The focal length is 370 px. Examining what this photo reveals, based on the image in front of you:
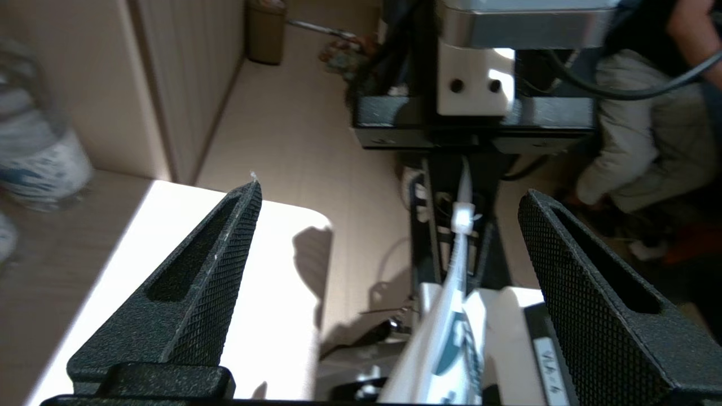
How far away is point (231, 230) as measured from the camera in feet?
0.330

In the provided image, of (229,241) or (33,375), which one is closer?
(229,241)

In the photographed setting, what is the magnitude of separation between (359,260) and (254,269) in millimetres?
922

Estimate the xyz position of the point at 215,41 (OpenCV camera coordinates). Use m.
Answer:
(-0.522, -0.614, 1.319)

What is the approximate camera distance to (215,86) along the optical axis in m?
1.411

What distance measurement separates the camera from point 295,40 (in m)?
2.038

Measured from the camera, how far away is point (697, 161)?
1.229m

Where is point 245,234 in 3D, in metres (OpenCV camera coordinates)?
(-0.034, 0.007, 0.110)

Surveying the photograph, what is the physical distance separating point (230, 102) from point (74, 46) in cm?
140.0

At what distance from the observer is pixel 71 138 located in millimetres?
336

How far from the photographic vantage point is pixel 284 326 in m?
0.350

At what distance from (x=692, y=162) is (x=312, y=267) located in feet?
4.820

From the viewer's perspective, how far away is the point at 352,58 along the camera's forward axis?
200.3 cm

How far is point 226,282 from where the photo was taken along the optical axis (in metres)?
0.098

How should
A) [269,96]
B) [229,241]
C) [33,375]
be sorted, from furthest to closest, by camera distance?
[269,96] → [33,375] → [229,241]

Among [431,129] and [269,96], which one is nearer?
[431,129]

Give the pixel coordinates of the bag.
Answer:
(451, 332)

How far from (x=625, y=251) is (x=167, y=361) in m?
1.970
